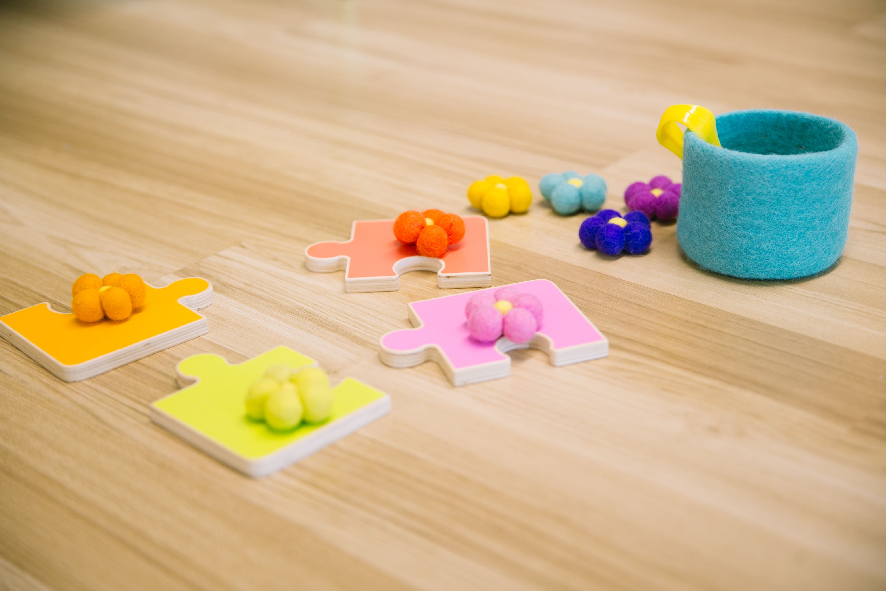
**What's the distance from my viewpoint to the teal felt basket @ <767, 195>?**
635 mm

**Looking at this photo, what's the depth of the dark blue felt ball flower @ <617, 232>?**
694 mm

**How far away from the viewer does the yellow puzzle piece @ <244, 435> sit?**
560 mm

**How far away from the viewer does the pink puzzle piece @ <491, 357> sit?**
602 mm

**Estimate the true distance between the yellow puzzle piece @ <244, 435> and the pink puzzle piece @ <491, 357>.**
126 mm

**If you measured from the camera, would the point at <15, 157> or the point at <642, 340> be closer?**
the point at <642, 340>

